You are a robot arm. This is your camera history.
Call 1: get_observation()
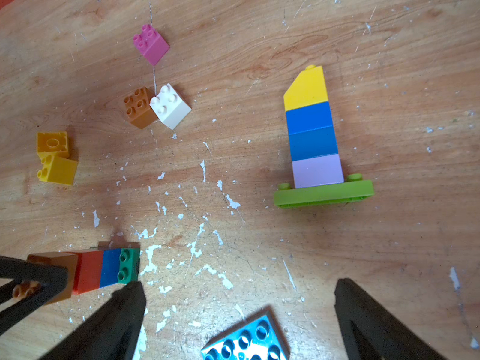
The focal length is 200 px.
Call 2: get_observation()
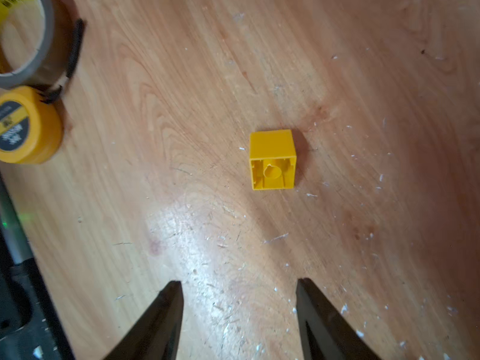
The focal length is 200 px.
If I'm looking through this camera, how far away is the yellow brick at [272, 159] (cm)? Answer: 13.7 centimetres
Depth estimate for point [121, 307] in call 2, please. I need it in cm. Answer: 18.8 centimetres
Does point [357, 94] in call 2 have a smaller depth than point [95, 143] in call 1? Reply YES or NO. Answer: YES
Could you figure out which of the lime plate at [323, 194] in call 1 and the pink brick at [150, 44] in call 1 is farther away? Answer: The pink brick
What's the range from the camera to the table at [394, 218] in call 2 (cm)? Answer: 15.6 centimetres
